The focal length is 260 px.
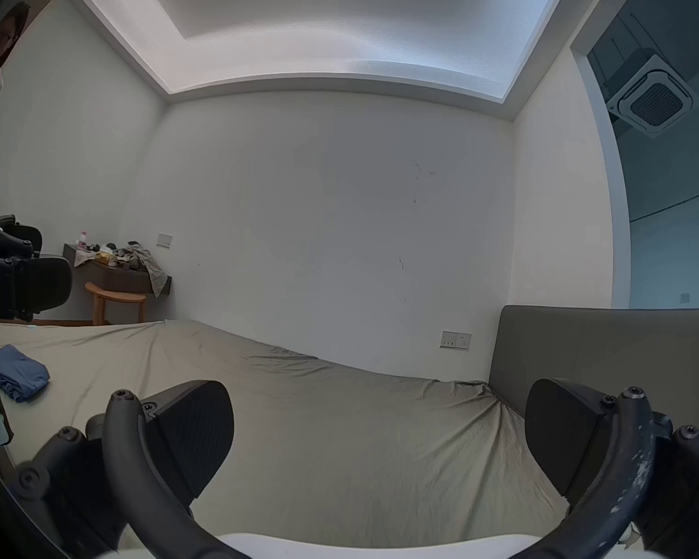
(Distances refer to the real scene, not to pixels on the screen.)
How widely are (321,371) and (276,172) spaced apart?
129.6cm

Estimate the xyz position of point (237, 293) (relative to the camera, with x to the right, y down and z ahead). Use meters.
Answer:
(-0.732, 0.100, 1.615)

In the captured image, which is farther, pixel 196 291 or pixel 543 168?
pixel 196 291

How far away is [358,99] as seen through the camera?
62.79 inches

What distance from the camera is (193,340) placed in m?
1.25

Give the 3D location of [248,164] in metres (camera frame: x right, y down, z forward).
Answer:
(-0.747, -0.803, 1.671)

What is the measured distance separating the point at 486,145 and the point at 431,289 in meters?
1.08

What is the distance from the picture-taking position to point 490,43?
1.09 metres

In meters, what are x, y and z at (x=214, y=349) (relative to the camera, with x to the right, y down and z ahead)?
(-0.711, 0.373, 1.227)

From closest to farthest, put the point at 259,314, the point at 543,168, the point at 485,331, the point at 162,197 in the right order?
the point at 543,168 → the point at 485,331 → the point at 259,314 → the point at 162,197

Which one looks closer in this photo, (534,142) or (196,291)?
(534,142)

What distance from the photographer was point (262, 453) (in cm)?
55.3

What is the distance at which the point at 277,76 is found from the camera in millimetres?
1541

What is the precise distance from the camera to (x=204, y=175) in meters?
1.72

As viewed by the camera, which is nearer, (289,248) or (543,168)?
(543,168)

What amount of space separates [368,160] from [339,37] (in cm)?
107.8

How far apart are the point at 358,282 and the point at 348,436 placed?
3.022 feet

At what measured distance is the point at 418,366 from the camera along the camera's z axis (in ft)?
4.71

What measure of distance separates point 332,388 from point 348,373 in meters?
0.25

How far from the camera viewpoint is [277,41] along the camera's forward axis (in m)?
1.45

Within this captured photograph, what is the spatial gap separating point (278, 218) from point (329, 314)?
2.267ft

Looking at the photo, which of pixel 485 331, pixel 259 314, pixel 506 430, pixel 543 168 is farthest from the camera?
pixel 259 314

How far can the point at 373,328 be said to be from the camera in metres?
1.48
